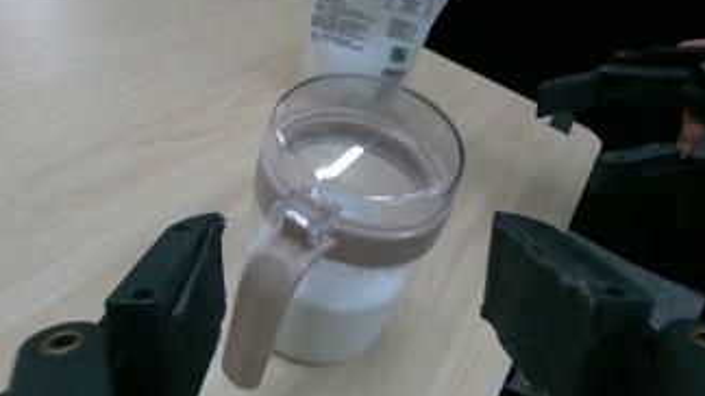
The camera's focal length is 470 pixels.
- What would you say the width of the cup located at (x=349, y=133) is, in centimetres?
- ~6 cm
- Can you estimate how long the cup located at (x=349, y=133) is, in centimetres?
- ~13 cm
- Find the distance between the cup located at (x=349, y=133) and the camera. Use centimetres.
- ~21 cm
